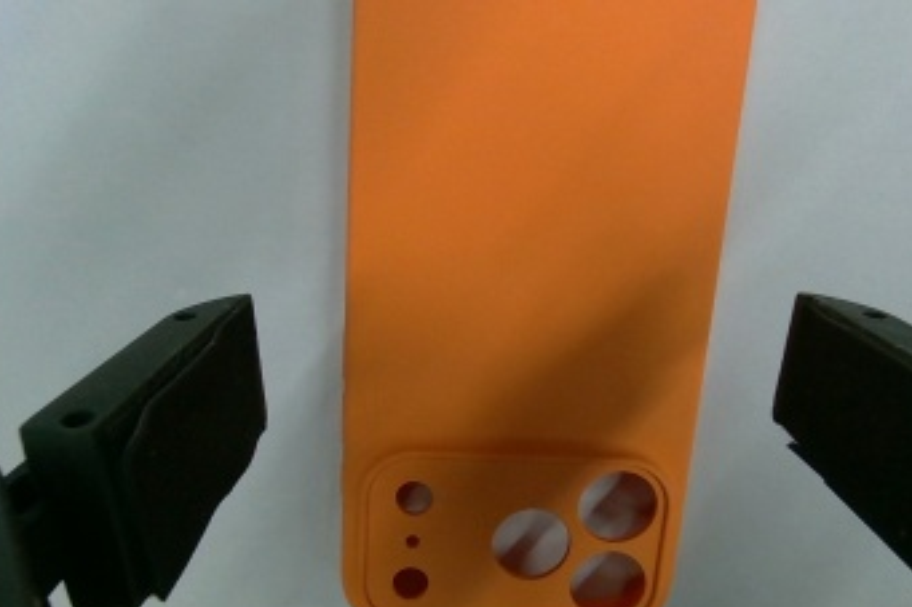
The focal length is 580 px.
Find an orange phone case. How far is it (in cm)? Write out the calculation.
Pixel: (538, 308)
Edge pixels: (349, 311), (710, 319)
Apparent size = sqrt((710 - 349)**2 + (319 - 311)**2) = 361 px
True size ~ 7.4 cm
Distance from the camera = focal length * true size / apparent size = 580 * 7.4 / 361 = 11.9 cm
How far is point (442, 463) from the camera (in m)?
0.122
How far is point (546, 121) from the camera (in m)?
0.111
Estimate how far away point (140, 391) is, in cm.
6.4
